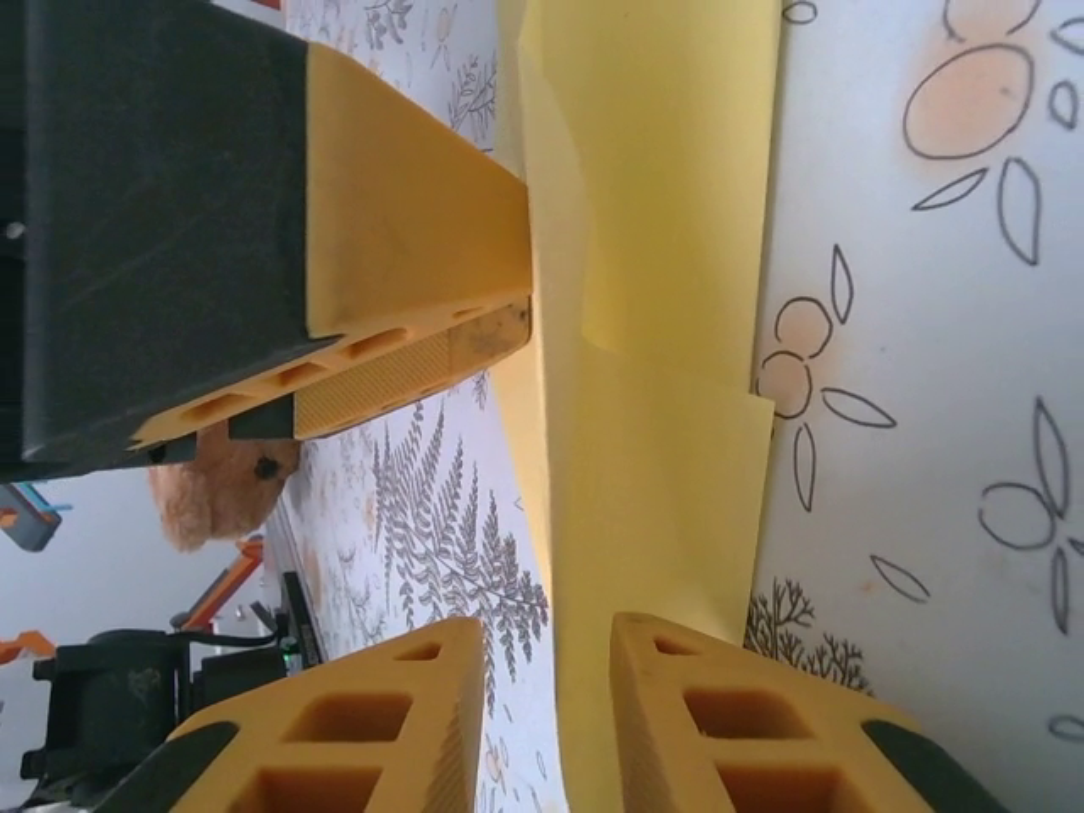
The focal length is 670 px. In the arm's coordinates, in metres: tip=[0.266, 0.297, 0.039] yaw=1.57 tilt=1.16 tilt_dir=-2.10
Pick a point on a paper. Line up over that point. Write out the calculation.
Paper: at (637, 427)
Spot straight below the gripper: (684, 623)
Offset right in the picture ~ -0.007 m
Offset up in the picture ~ 0.031 m
Picture right, in the arm's axes = (cos(yaw), sin(yaw)) = (cos(1.57), sin(1.57)) = (0.001, 1.000)
Picture up, in the arm's axes = (-sin(yaw), cos(yaw)) = (-1.000, 0.001)
Move = offset right * picture right + offset up * picture up = -0.007 * (0.001, 1.000) + 0.031 * (-1.000, 0.001) = (-0.031, -0.007) m
New position = tip + move = (0.266, 0.297) + (-0.031, -0.007) = (0.235, 0.290) m
Length of the move = sqrt((-0.031)**2 + (-0.007)**2) = 0.032 m
Lined up already (within 0.02 m)? 0.032 >= 0.02, so no
